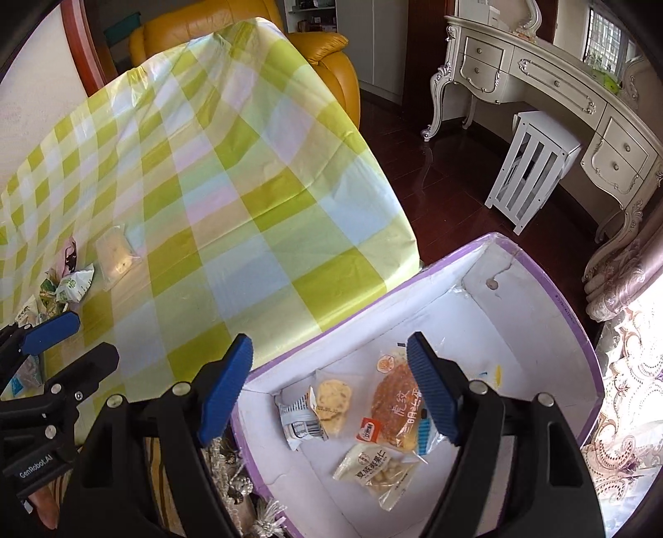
Say the depth of the nut packet at (375, 461). (Unit: cm) Digits only. 21.7
How much is the distance from the cracker packet at (311, 409) to the white stool at (530, 162)? (Unit: cm) Digits only. 107.0
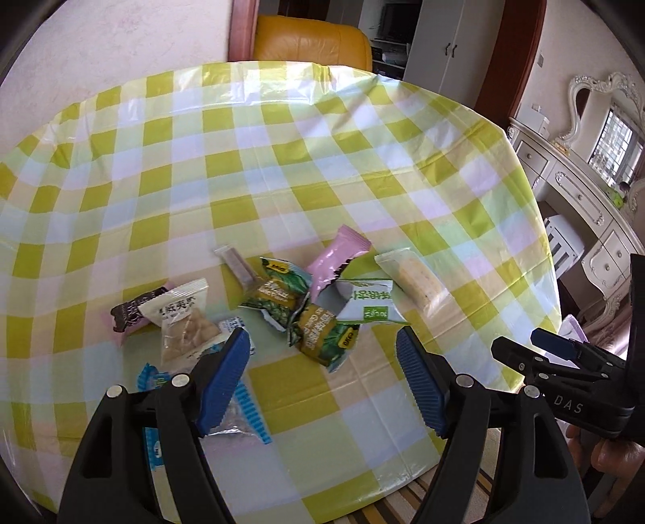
Say the depth of the checked table at (363, 169). (Unit: cm) Digits only. 37.6
How much is the distance from the checked table at (363, 169) to the dark wrapper at (133, 312)? (Unit: cm) Digits only. 36.7
